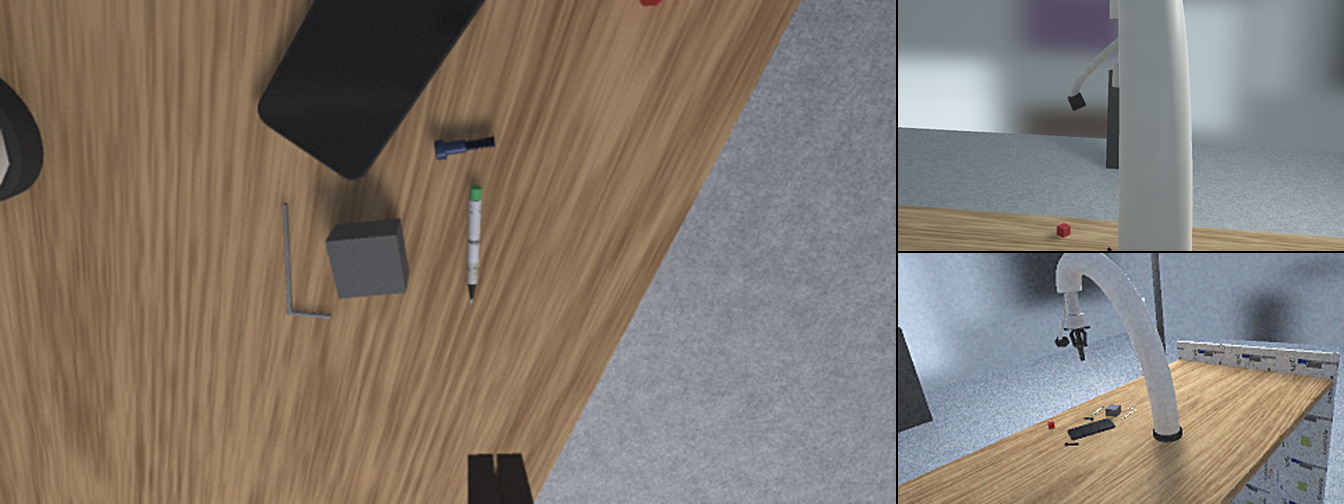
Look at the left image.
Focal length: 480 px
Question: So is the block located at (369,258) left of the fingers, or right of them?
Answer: left

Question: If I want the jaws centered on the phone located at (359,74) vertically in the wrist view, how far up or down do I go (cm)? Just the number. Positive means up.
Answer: 6.7

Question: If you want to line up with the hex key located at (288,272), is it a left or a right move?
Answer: left

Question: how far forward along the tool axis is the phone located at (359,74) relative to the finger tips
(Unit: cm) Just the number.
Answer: 21.1

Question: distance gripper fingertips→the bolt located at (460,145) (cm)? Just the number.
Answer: 21.0

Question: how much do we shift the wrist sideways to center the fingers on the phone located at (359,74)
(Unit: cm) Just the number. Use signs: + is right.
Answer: -5.8

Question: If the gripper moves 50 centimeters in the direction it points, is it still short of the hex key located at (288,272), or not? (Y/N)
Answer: N.

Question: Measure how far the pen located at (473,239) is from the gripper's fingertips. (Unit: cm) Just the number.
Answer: 21.4

